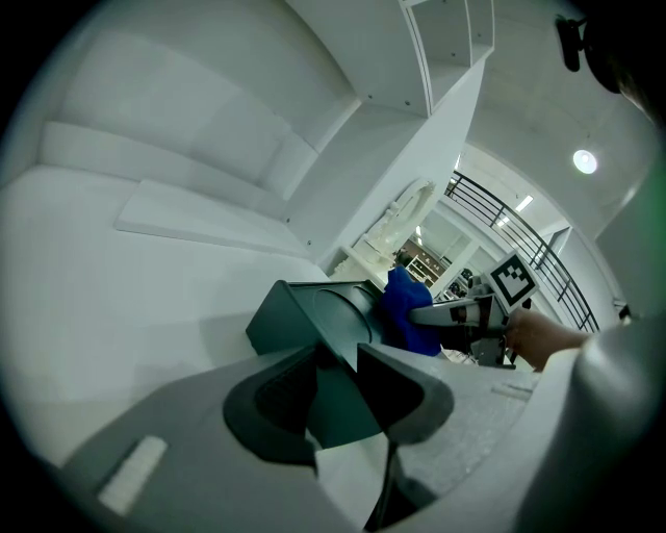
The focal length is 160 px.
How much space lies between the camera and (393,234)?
53.87 inches

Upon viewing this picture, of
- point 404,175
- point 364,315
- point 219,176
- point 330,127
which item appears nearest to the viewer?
point 364,315

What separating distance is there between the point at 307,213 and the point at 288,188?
4.84 inches

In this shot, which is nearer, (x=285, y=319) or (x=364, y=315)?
(x=285, y=319)

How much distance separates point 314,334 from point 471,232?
387.0 centimetres

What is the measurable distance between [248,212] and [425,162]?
1.14 meters

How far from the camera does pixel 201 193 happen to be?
0.28 meters

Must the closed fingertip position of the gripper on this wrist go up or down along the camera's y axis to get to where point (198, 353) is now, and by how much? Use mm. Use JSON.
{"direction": "down", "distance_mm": 23}

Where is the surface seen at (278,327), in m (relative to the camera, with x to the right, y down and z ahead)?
(-0.048, 0.053, 0.126)

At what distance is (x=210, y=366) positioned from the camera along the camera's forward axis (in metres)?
0.10

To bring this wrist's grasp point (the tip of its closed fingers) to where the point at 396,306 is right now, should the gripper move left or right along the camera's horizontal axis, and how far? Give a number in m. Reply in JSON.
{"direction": "right", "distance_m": 0.094}

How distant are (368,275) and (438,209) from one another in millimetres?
3196

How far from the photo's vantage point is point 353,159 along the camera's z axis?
385 mm

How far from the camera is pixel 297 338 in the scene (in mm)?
124

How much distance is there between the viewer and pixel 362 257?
1.02 metres

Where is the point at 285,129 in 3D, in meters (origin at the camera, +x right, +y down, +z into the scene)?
(-0.134, -0.376, 0.338)

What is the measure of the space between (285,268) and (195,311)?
20.0cm

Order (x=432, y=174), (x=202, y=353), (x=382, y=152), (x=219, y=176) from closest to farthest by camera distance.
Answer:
(x=202, y=353), (x=219, y=176), (x=382, y=152), (x=432, y=174)

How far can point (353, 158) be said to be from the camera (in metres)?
0.39

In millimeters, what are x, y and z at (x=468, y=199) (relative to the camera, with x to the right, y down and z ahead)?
(3243, -1626, 2930)

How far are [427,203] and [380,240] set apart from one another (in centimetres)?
66.1

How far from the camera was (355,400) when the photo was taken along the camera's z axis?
0.337 ft

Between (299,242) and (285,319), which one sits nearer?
(285,319)

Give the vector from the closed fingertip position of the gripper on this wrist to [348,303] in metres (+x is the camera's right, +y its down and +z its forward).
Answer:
(0.010, -0.005, 0.092)

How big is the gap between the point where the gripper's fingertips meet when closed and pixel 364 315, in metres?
0.10

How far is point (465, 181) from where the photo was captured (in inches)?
113.79

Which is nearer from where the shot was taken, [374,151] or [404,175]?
[374,151]
